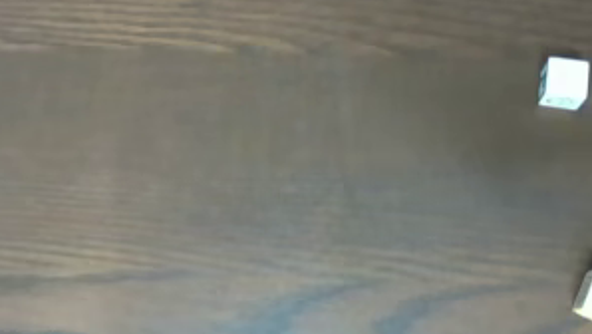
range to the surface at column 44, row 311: 19.9in.
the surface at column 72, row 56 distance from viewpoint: 22.0in.
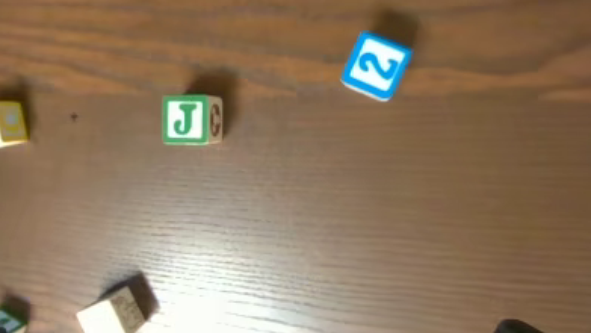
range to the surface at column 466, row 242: 12.1in.
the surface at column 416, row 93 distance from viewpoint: 12.0in.
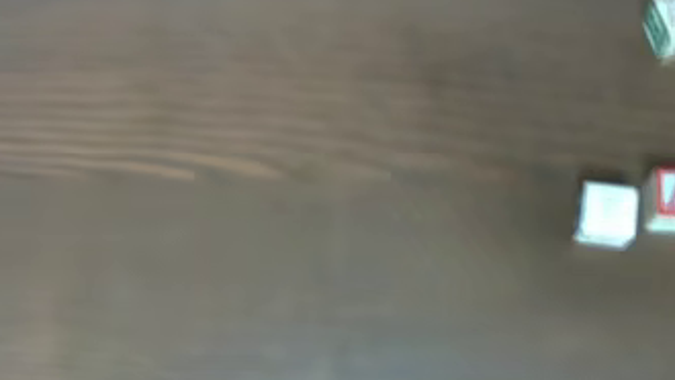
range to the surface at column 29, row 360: 17.3in.
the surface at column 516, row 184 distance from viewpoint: 16.7in.
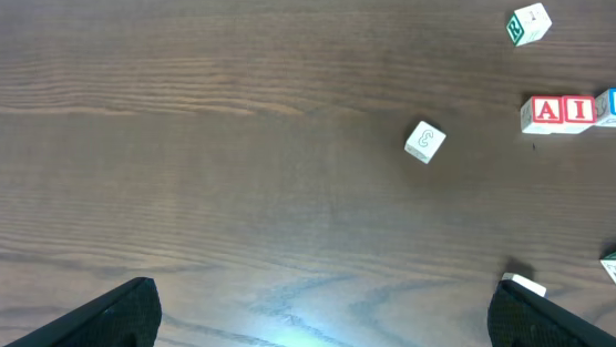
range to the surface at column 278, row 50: 18.0in.
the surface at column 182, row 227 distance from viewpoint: 16.6in.
